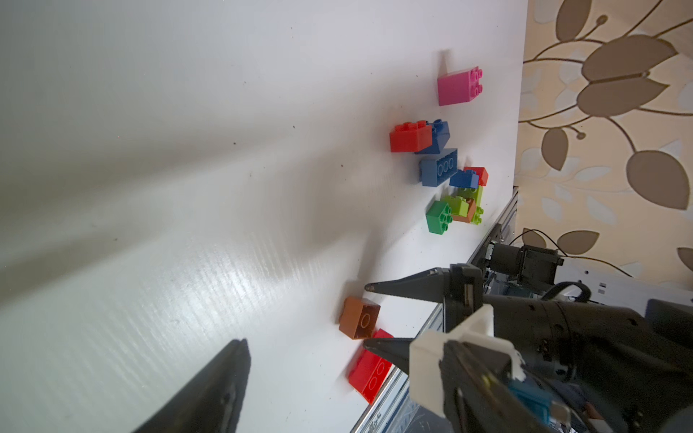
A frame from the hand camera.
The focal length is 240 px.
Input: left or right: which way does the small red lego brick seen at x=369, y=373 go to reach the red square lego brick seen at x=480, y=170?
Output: right
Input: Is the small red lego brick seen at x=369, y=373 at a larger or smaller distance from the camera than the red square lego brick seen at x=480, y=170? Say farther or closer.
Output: closer
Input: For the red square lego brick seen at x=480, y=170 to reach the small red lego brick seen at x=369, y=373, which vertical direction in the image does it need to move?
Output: down
